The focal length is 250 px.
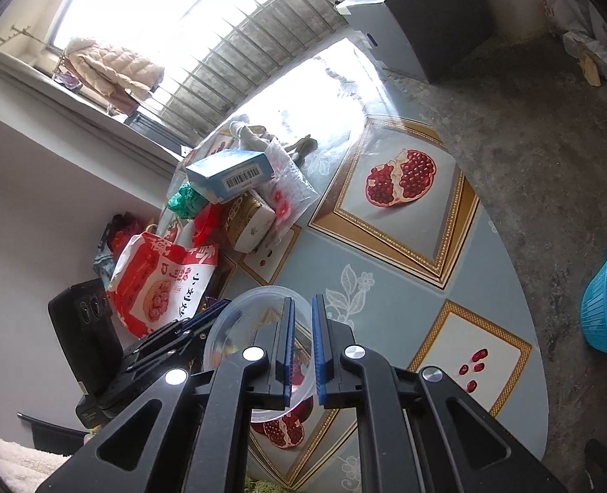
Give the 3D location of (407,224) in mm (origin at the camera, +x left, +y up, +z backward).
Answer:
(-74, 16, -168)

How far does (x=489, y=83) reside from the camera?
58.9 cm

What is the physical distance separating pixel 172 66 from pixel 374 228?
250.7 centimetres

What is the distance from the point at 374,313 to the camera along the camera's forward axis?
16.1 cm

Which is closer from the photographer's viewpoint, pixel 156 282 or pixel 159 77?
pixel 156 282

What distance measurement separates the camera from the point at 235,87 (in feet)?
6.48

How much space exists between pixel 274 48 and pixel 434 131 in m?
2.26

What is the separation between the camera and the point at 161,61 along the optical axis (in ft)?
4.55

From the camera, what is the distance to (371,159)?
0.21 metres

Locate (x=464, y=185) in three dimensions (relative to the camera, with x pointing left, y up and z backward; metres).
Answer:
(-0.118, 0.045, -0.153)

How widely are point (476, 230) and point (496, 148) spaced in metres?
0.67

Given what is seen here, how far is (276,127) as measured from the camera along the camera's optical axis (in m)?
0.35

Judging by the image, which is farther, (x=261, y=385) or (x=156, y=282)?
(x=156, y=282)

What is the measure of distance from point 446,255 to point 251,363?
132mm

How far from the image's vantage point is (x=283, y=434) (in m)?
0.16

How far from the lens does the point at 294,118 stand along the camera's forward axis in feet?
1.06

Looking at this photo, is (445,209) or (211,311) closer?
(445,209)
